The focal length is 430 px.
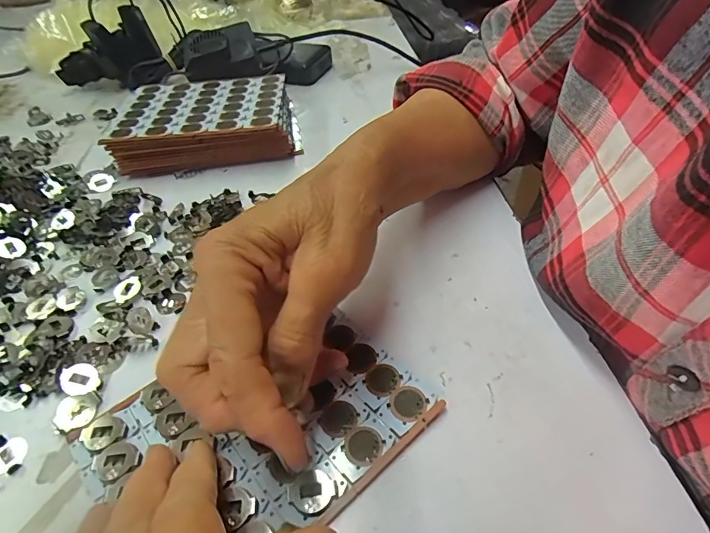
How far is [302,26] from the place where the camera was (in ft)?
2.093

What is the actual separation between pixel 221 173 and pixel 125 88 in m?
0.259

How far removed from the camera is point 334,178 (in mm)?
197

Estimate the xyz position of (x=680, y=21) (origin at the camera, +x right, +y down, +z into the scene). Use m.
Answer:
(0.131, -0.099, 0.171)

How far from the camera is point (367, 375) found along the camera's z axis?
0.225m

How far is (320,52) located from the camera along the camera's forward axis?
515 millimetres

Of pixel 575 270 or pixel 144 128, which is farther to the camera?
pixel 144 128

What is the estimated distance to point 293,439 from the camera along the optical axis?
0.165m

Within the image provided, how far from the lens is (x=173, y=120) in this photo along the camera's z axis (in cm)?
37.5

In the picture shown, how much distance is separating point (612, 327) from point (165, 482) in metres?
0.209

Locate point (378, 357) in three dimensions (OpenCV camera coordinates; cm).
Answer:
(1.3, 5.0, 23.2)

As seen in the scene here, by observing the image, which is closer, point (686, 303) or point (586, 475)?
point (686, 303)

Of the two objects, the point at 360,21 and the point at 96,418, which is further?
the point at 360,21

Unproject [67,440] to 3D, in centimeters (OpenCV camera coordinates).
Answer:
(-14.2, 8.6, 21.0)

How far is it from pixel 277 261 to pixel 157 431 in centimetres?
10.9

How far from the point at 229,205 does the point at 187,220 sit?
3.3 cm

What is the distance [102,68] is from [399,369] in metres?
0.518

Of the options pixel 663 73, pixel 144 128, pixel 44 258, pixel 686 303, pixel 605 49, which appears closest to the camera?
pixel 686 303

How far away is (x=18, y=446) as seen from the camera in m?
0.211

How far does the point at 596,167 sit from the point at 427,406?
0.491 feet

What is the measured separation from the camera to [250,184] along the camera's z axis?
36.3 centimetres

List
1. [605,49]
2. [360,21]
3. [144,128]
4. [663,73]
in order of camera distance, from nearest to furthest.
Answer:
[663,73] < [605,49] < [144,128] < [360,21]

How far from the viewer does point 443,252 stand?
0.293 metres
